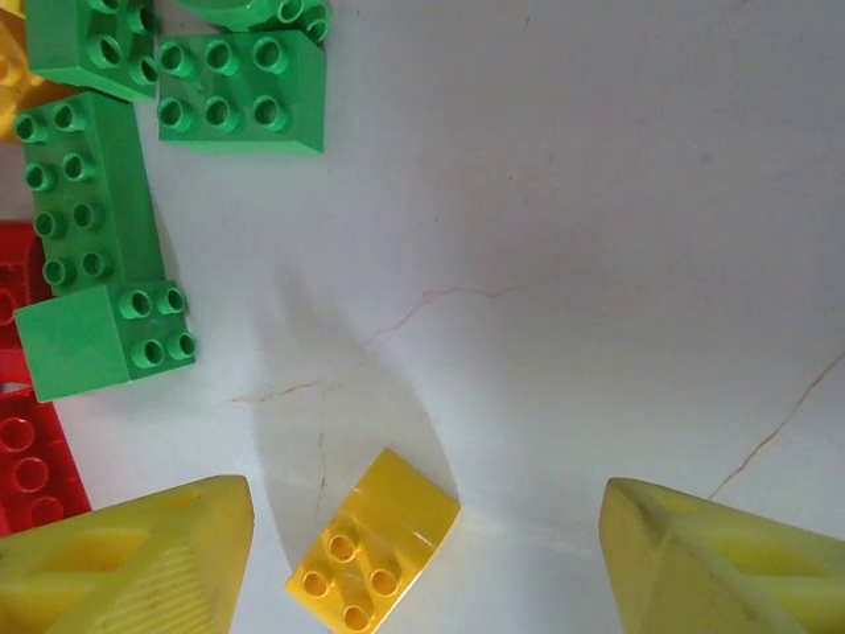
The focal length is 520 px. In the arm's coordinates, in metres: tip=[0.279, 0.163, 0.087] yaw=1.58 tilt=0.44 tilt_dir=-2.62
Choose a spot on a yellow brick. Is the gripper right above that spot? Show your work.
Yellow brick: pixel (374, 540)
Spot straight below the gripper: (478, 404)
Gap right in the picture ≈ -0.028 m
Gap up in the picture ≈ -0.040 m
Picture right, in the arm's axes = (cos(yaw), sin(yaw)) = (cos(1.58), sin(1.58)) = (-0.009, 1.000)
Picture up, in the arm's axes = (-sin(yaw), cos(yaw)) = (-1.000, -0.009)
Move = gap right × picture right + gap up × picture up = -0.028 × (-0.009, 1.000) + (-0.040) × (-1.000, -0.009) = (0.040, -0.028) m
New position = tip + move = (0.279, 0.163) + (0.040, -0.028) = (0.319, 0.135) m
Length of the move = √(0.040² + (-0.028)²) = 0.049 m
Lined up (within 0.02 m)? 0.049 ≥ 0.02, so no
